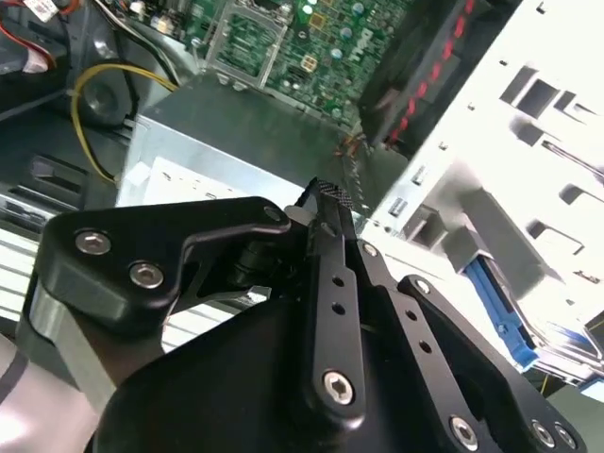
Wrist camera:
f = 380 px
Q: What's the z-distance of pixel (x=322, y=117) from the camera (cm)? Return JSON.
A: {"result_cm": 33.7}
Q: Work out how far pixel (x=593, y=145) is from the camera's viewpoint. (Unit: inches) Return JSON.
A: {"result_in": 13.7}
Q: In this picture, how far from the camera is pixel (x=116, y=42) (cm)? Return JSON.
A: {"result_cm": 31.6}
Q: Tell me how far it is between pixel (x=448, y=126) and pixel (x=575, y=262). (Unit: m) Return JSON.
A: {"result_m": 0.362}
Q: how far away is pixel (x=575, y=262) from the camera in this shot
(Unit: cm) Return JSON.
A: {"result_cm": 42.8}
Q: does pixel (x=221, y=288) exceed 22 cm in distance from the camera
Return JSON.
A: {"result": false}
